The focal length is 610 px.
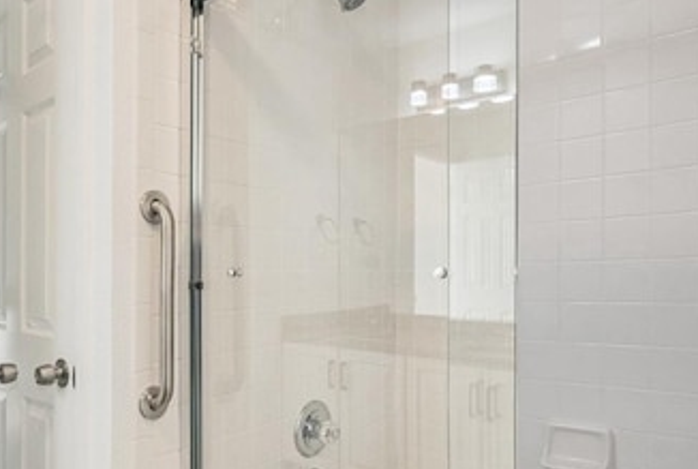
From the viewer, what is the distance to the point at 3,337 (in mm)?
1700

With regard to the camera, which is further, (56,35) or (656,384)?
(656,384)

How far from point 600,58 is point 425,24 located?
62 centimetres

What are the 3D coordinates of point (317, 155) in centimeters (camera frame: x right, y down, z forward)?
(-10, -22, 177)

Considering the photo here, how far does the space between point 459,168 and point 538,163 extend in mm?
537

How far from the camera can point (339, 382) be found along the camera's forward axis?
5.79ft

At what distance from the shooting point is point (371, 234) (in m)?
1.79

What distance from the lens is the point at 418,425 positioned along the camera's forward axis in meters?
1.78

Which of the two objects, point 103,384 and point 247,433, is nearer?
point 103,384

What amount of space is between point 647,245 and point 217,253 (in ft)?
4.12

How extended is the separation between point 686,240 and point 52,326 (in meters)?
1.78

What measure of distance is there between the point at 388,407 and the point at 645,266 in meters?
0.86

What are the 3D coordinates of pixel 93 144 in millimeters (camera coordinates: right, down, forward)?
(-625, -217, 1434)

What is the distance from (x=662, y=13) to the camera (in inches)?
76.9

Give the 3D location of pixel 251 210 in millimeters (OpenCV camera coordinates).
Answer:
(-273, -60, 1651)

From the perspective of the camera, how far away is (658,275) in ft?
6.29

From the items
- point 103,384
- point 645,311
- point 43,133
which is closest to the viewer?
point 103,384

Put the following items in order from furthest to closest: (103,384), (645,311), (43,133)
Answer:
(645,311) → (43,133) → (103,384)

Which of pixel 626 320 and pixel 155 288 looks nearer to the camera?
pixel 155 288

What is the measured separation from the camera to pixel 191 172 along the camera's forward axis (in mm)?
1569

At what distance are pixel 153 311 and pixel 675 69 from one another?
1600 mm

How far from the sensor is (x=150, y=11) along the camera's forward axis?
1.48 meters

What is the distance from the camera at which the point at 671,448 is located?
1.87 meters
